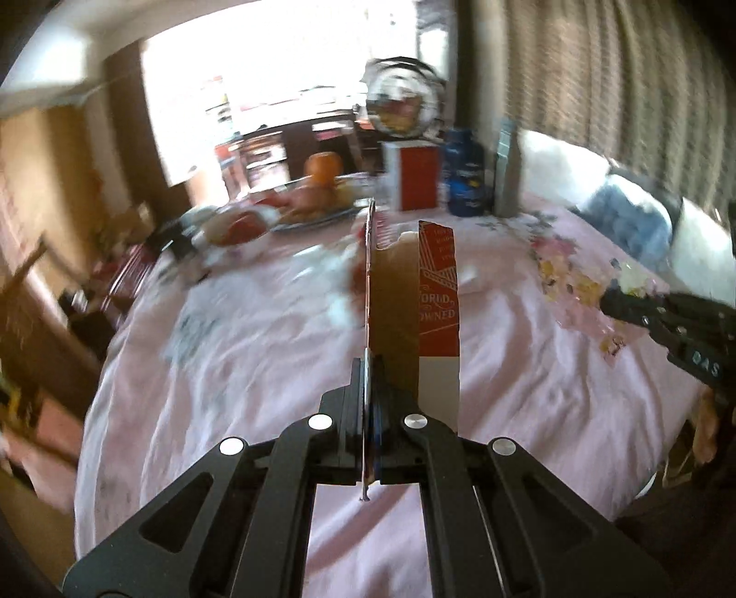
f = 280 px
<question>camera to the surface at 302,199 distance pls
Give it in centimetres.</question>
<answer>55.3 cm</answer>
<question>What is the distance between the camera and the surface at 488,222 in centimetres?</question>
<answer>51.2 cm</answer>
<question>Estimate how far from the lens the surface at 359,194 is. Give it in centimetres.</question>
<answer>50.3 cm</answer>
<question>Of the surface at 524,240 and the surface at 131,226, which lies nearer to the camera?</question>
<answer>the surface at 524,240</answer>
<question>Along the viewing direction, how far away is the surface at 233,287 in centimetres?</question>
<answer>41.5 cm</answer>
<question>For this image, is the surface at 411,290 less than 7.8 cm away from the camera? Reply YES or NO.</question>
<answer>NO</answer>
